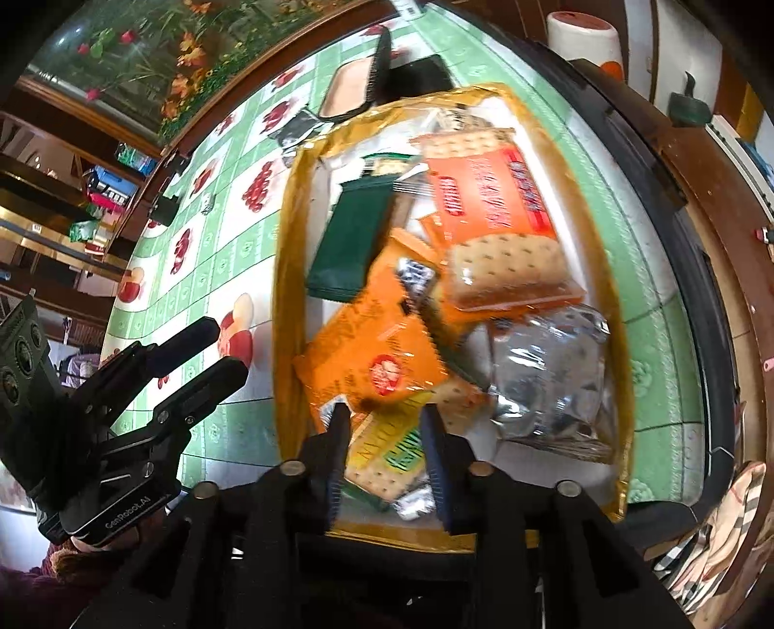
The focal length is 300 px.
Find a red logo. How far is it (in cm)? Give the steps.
Location: (385, 370)
Opposite edges: (385, 354), (385, 395)
Apparent span = 395 − 354 = 41 px
True span ≈ 1.9 cm
Depth = focal length × true span / apparent span = 300 × 1.9 / 41 = 13.9 cm
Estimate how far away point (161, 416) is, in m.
0.11
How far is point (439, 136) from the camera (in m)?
0.15
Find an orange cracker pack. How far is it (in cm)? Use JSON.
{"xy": [503, 254], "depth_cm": 12.0}
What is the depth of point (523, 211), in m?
0.12
